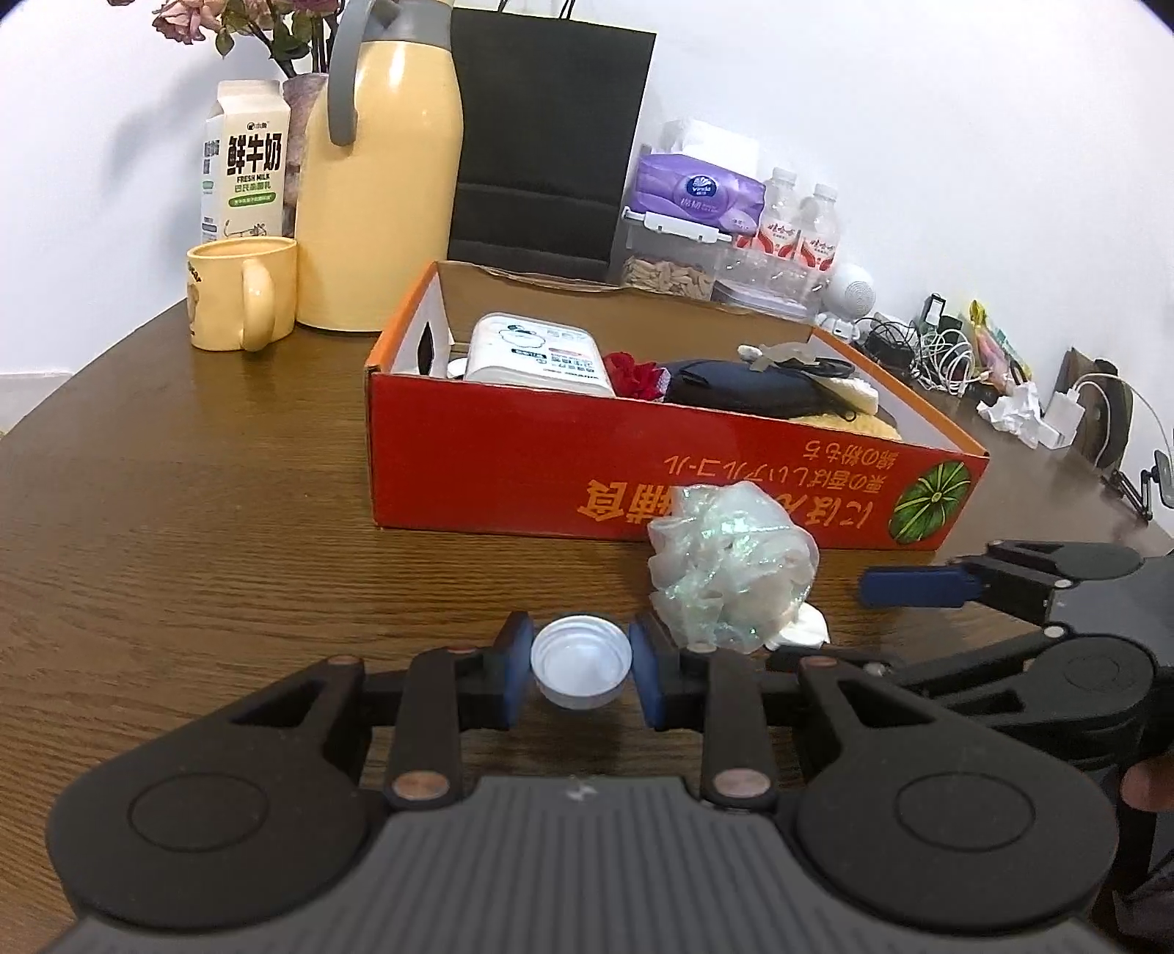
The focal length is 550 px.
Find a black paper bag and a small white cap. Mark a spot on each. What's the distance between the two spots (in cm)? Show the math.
Black paper bag: at (545, 139), depth ≈ 46.8 cm
Small white cap: at (582, 662), depth ≈ 12.1 cm
Gap across the image ≈ 39.3 cm
Depth gap = 46.8 - 12.1 = 34.7 cm
Straight-line distance = √(gap across the image² + depth gap²) = √(39.3² + 34.7²) = 52.4 cm
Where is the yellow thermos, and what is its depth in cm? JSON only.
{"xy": [377, 160], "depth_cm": 33.7}
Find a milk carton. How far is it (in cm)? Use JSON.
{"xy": [246, 157], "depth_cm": 36.6}
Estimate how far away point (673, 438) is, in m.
0.21
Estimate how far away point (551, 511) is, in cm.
22.6
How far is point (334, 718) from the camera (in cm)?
7.4
